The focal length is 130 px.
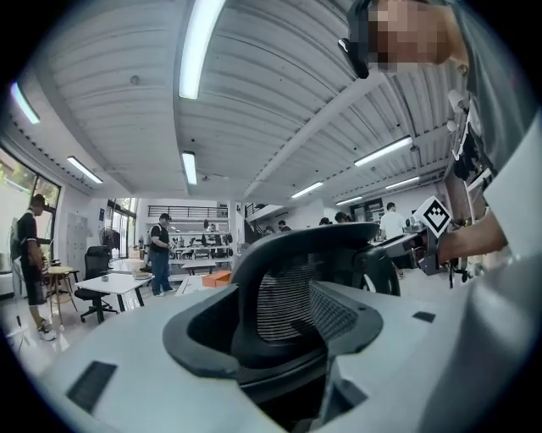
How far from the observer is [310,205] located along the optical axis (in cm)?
512.3

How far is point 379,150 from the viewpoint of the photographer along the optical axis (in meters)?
1.722

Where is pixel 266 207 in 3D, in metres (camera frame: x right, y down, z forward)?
(-0.260, -0.457, 5.506)

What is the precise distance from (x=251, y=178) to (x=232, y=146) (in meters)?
1.424

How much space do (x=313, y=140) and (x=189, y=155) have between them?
219.7 cm

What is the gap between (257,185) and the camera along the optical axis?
365.6cm

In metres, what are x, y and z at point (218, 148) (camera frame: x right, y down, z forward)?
(-1.025, -1.344, 2.168)

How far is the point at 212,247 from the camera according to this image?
344.0 centimetres

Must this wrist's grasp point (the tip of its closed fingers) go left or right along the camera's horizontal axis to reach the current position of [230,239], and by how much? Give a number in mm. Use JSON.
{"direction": "left", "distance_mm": 1258}

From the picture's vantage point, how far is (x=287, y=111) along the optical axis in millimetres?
1507

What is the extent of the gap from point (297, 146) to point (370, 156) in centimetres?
141.0

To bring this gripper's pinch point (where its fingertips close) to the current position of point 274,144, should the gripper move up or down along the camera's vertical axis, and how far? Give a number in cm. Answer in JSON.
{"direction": "up", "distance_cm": 146.3}

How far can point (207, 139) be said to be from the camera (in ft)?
6.143

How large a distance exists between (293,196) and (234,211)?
2.098 m

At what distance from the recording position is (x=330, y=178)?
3.683 metres

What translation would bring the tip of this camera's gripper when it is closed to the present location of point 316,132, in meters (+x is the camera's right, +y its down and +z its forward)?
(0.757, -1.553, 1.803)

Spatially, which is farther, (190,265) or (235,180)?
(235,180)

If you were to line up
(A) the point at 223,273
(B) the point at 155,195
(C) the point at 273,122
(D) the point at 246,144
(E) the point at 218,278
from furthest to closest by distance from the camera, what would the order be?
1. (B) the point at 155,195
2. (D) the point at 246,144
3. (C) the point at 273,122
4. (A) the point at 223,273
5. (E) the point at 218,278

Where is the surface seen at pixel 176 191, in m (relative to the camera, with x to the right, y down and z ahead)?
(-3.197, -0.891, 3.634)

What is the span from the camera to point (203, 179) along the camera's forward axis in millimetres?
2580

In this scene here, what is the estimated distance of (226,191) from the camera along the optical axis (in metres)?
4.315

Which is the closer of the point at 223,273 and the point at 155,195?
the point at 223,273

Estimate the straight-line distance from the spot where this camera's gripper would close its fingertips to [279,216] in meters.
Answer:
5.774

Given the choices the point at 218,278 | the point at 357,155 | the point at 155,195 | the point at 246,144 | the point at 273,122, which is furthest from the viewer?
the point at 155,195

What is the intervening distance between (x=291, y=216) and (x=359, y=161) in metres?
3.698

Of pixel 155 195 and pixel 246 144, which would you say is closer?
pixel 246 144

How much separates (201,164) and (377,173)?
501.1cm
